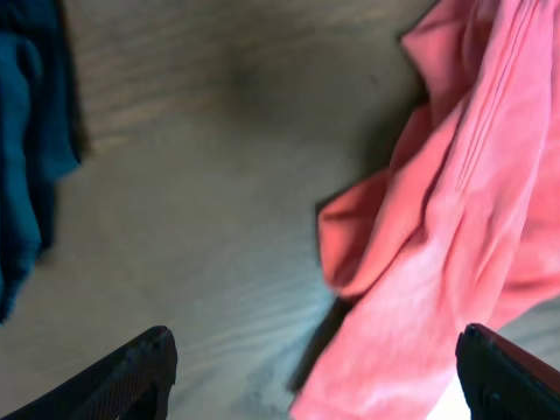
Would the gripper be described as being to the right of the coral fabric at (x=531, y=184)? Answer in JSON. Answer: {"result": false}
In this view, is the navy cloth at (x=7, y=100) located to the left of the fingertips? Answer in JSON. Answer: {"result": true}
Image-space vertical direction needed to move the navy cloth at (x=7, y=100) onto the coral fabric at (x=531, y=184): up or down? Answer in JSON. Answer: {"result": "down"}
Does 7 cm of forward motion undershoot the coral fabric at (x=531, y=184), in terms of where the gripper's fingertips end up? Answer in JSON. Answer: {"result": true}
